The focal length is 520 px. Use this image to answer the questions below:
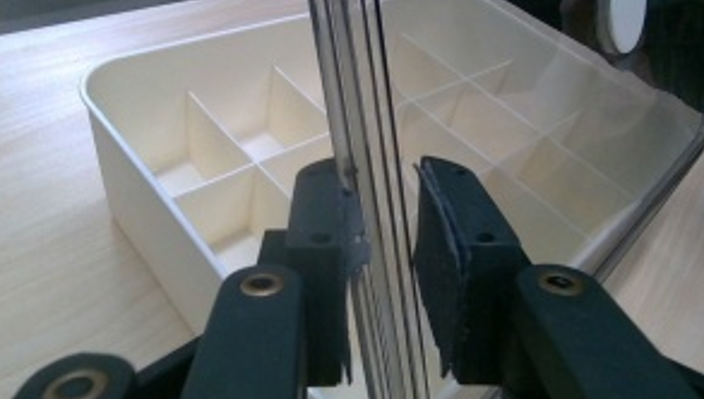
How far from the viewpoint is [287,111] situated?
30.8 cm

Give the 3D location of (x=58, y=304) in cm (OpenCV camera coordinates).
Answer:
(-12.9, 4.6, 22.7)

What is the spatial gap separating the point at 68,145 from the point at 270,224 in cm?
13.1

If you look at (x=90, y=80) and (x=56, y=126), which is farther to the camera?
(x=56, y=126)

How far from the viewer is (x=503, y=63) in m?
0.18

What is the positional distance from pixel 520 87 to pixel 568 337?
13.9 centimetres

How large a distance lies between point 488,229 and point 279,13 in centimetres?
41.3

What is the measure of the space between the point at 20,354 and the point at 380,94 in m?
0.20

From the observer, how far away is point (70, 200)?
0.866 ft

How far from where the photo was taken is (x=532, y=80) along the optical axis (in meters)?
0.19

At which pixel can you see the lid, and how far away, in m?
(544, 25), 0.192 m

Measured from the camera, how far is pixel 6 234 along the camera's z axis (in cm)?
24.2

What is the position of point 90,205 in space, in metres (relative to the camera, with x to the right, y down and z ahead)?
(-0.136, 0.003, 0.265)

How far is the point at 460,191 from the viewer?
0.316 ft

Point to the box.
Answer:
(147, 157)

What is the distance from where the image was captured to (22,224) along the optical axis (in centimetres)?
24.8

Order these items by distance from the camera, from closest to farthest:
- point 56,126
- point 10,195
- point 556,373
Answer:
point 556,373 < point 10,195 < point 56,126

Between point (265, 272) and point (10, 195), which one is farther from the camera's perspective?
point (10, 195)

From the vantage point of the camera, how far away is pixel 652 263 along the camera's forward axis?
34.2 cm
